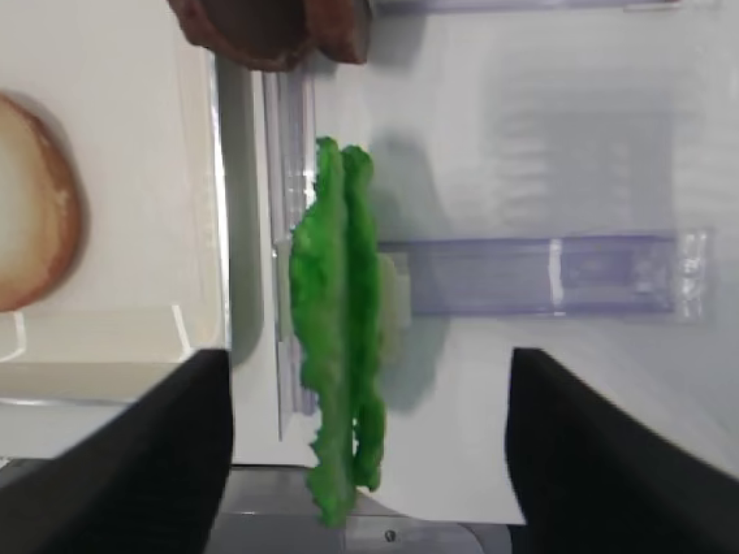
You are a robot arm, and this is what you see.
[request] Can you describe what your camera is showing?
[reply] A ruffled green lettuce-like piece stands upright between two dark, blurry gripper fingers, over a white surface with clear plastic strips, with a bun-like item in a pale tray on the left and a brown object at the top.
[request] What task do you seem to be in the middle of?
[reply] I seem to be handling burger ingredients, perhaps to put together a burger.
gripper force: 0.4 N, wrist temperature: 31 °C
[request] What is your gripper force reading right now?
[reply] 0.4 N
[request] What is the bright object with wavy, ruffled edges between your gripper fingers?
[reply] It looks like a piece of green lettuce, possibly a toy one.
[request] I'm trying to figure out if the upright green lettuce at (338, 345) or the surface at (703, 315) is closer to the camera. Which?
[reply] upright green lettuce at (338, 345)
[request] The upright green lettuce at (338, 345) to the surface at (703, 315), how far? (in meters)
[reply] 0.18
